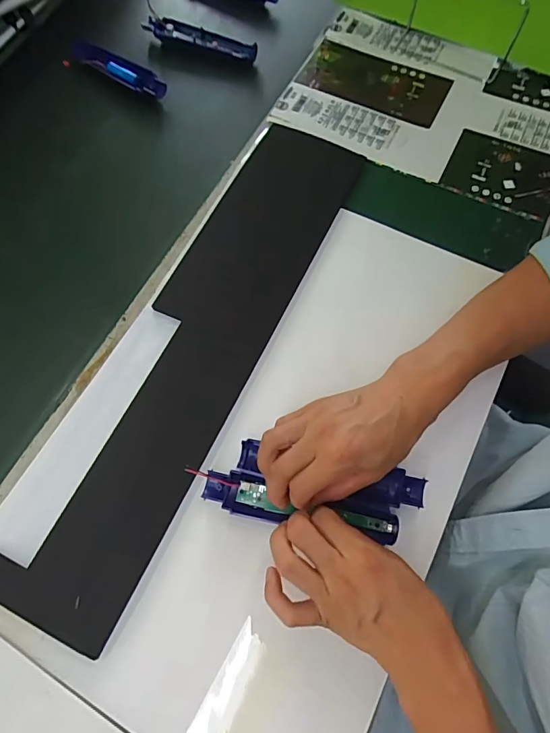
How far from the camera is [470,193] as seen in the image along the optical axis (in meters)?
0.533

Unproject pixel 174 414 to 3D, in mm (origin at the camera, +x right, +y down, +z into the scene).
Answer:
(-120, 58, 516)

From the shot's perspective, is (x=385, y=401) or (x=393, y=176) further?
(x=393, y=176)

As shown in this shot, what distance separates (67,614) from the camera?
0.374 metres

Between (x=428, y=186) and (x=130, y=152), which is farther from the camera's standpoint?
(x=130, y=152)

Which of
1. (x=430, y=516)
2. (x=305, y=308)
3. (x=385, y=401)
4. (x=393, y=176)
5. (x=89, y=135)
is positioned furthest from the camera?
(x=89, y=135)

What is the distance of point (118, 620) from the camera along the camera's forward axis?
372 mm

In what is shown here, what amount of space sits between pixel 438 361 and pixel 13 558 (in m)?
0.409

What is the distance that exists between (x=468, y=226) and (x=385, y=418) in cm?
31.4

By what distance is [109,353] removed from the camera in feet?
1.501

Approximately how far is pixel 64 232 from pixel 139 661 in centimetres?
63.6

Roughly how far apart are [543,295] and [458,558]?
0.241 m

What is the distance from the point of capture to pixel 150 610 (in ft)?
1.235

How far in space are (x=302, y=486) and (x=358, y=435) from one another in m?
0.061

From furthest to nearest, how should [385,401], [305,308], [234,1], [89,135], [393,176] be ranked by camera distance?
[234,1] → [89,135] → [393,176] → [305,308] → [385,401]

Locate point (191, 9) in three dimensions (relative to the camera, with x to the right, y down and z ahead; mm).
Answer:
(-138, -589, 706)

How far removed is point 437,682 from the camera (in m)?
0.283

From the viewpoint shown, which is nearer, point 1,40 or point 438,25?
point 1,40

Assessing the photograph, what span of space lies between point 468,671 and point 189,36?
0.811m

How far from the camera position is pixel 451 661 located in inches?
11.35

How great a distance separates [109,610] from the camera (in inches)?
15.28

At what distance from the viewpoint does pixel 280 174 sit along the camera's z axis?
0.566 metres

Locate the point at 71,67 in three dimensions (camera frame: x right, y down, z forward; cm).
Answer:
(-28.8, -42.3, 60.6)
